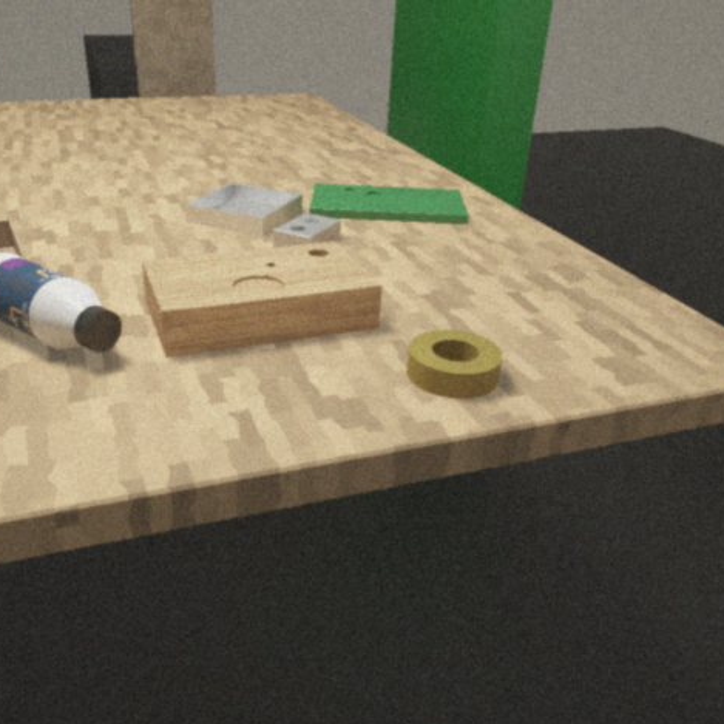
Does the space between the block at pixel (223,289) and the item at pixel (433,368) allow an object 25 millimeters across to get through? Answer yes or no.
yes
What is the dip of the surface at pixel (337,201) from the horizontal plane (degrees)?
1
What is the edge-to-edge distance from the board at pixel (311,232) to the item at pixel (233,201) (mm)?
26
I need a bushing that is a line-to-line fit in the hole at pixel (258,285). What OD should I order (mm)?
38
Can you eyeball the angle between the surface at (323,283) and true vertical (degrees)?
89
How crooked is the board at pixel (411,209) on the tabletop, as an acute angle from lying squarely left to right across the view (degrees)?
1
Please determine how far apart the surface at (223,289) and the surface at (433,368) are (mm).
164
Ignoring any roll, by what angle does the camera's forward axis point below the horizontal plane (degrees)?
29
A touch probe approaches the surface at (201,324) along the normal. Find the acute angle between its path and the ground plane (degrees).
0
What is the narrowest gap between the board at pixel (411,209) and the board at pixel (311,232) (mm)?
40
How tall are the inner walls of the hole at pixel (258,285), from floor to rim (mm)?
3
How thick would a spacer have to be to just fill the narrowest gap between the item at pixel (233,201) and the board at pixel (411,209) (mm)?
8
